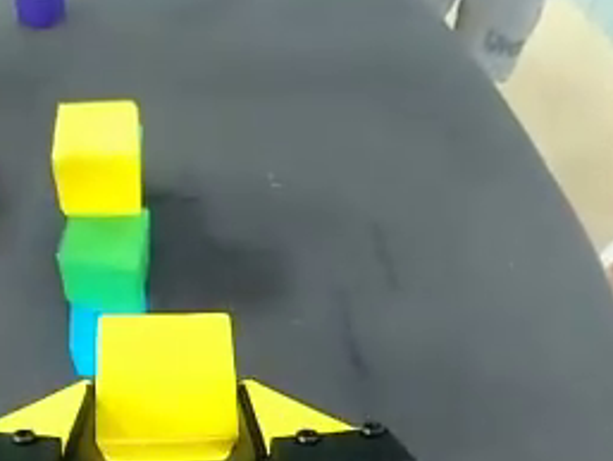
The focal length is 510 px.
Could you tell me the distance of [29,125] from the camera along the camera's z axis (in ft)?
0.91

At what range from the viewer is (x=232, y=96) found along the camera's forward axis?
33.4 centimetres

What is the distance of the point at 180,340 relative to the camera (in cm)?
10.7

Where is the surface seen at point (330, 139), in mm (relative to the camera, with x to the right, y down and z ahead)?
(17, -59, 328)

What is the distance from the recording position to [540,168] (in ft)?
1.22

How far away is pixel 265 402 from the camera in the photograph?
0.312 feet

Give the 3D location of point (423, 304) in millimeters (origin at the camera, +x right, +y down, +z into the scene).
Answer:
(63, 39, 264)

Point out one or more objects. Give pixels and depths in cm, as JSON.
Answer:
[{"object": "held yellow cube", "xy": [165, 383], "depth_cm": 9.9}]

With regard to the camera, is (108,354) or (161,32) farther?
(161,32)

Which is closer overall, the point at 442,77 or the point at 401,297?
the point at 401,297

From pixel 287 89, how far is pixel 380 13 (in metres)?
0.19

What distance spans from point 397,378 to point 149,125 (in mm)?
207

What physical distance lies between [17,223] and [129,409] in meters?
0.18

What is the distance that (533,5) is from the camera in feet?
3.15

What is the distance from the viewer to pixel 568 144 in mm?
1832

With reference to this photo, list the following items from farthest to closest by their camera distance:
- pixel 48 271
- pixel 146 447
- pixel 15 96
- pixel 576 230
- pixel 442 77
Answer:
pixel 442 77
pixel 576 230
pixel 15 96
pixel 48 271
pixel 146 447

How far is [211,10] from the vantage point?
404mm

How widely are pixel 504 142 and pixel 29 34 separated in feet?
1.27
